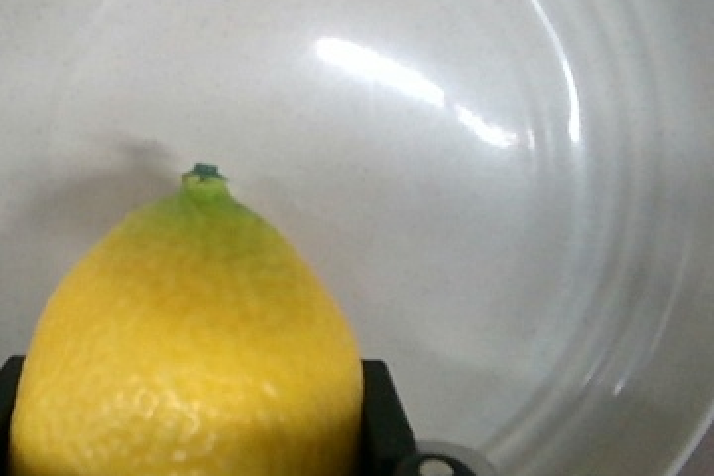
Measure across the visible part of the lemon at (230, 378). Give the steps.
True span ≈ 5.6 cm
Endpoints: (20, 378), (359, 378)
Span in pixels = 359 - 20 = 339 px
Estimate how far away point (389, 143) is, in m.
0.16
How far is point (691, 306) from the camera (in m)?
0.17
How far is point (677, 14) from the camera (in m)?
0.16
